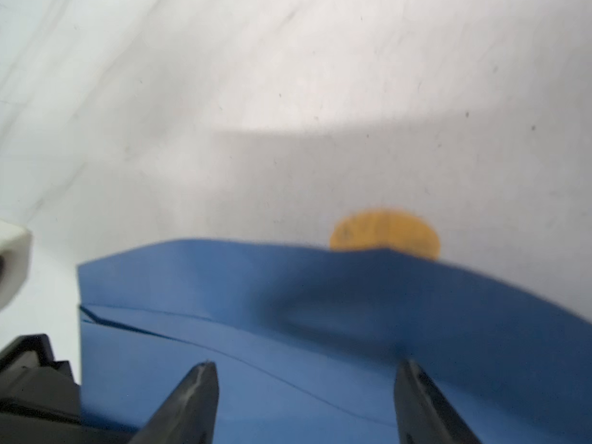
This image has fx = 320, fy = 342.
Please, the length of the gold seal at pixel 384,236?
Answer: 4cm
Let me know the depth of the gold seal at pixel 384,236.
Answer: 13cm
